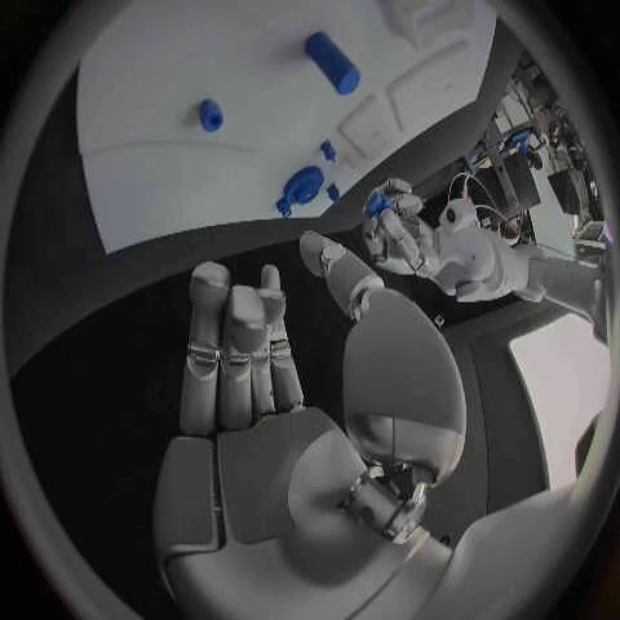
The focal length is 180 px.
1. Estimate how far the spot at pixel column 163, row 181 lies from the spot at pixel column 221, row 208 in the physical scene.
0.087 metres
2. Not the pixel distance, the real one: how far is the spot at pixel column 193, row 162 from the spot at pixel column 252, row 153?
0.057 metres
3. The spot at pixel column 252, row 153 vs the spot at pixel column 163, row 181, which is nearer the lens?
The spot at pixel column 163, row 181
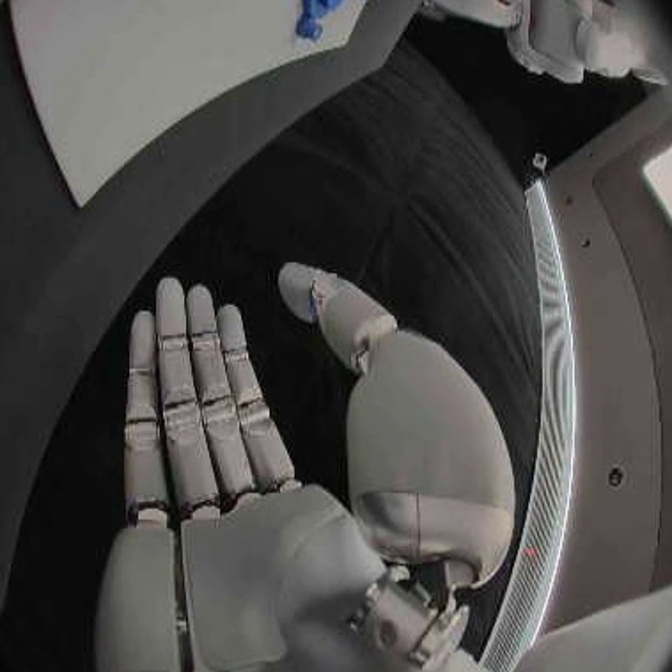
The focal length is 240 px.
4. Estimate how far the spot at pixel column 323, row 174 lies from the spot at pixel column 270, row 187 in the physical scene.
0.190 metres
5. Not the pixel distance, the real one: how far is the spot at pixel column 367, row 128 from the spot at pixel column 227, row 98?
0.926 metres
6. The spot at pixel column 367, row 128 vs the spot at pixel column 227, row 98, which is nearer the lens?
The spot at pixel column 227, row 98
